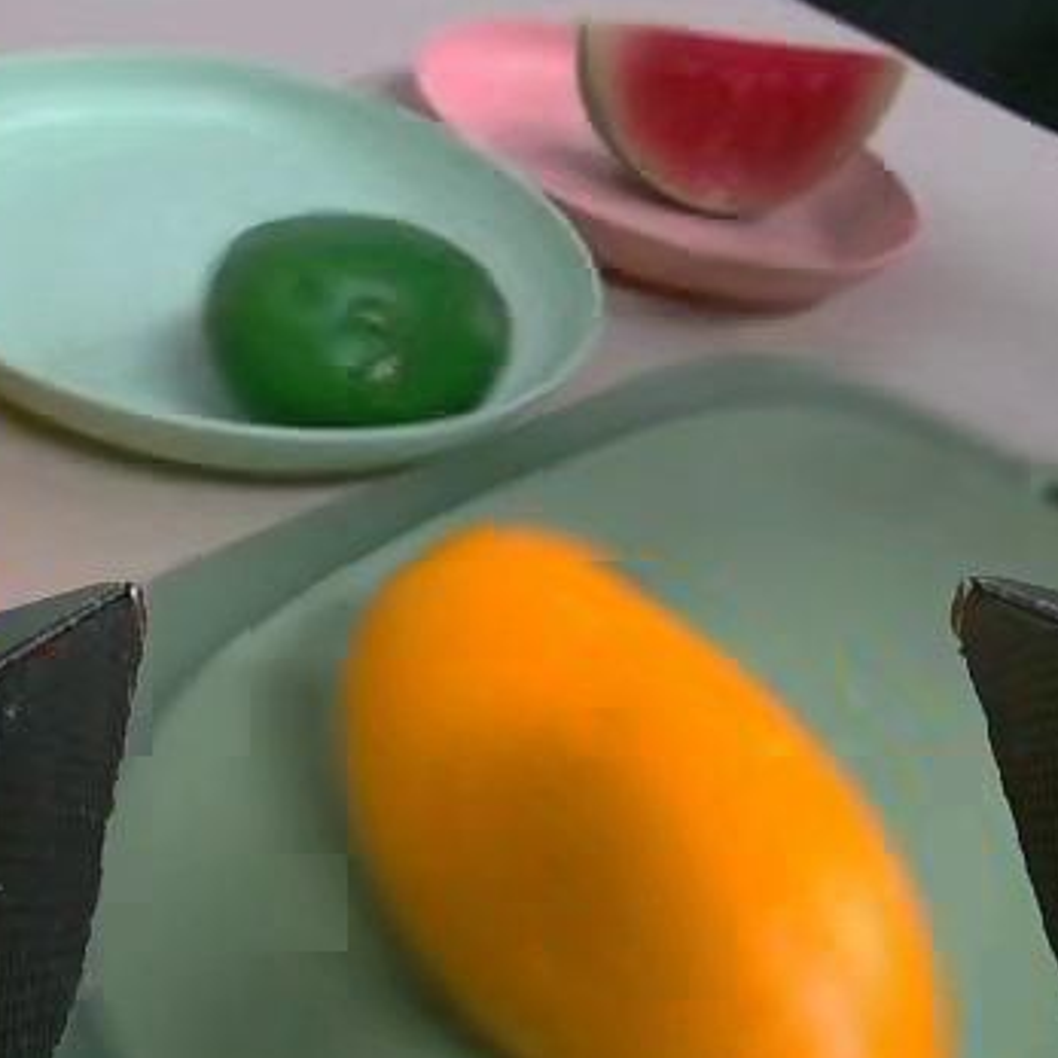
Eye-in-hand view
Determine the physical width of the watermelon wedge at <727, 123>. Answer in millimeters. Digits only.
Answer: 58
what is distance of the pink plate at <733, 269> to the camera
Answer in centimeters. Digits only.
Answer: 37.4
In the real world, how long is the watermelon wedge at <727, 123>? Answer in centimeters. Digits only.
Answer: 9.3
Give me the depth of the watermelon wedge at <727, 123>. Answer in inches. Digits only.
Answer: 14.9
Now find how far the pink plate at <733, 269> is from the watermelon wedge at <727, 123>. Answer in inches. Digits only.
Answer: 1.9
